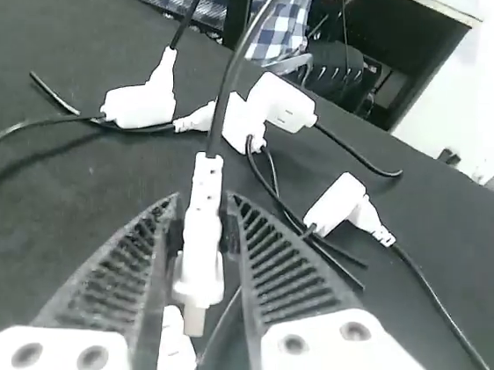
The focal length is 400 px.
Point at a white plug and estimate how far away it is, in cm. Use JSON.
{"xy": [276, 101], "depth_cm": 30.7}
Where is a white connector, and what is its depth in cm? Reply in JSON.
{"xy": [145, 105], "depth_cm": 30.3}
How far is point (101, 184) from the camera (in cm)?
26.2
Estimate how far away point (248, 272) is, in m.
0.099
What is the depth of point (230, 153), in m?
0.326
